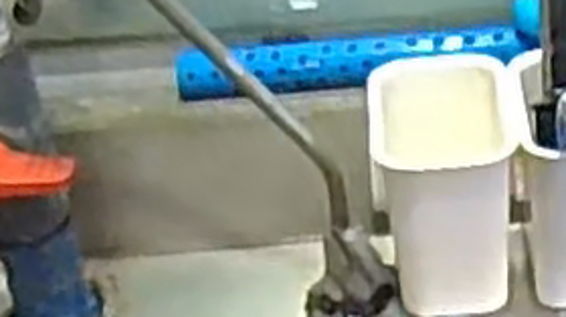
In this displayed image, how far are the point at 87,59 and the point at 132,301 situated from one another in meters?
0.151

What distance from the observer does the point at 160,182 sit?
756mm

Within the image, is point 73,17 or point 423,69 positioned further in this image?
point 73,17

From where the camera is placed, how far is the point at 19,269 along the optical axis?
715 millimetres

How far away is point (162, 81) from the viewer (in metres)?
0.814

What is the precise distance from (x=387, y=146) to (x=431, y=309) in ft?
0.316

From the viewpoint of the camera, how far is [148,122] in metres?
0.753

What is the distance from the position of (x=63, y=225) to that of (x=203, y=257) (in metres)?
0.087

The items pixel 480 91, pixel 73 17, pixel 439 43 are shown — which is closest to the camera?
pixel 480 91

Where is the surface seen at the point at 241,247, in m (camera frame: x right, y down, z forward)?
(-0.023, 0.049, 0.754)

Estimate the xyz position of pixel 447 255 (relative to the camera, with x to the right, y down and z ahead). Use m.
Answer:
(0.084, 0.049, 0.690)

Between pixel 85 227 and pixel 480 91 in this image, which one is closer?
pixel 480 91

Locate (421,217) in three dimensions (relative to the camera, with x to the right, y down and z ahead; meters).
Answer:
(0.069, 0.029, 0.677)

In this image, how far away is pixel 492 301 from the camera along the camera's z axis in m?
0.707

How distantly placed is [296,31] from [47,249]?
193mm

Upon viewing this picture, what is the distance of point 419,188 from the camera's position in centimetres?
66.8

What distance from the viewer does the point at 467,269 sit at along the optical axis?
69.5 cm

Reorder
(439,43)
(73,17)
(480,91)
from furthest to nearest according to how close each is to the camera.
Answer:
(73,17) > (439,43) > (480,91)

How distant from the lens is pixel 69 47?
0.809m

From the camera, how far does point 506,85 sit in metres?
0.687

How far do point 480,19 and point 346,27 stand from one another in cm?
7.6

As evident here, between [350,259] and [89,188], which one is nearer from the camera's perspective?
[350,259]

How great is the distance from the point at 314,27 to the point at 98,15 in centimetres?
20.3
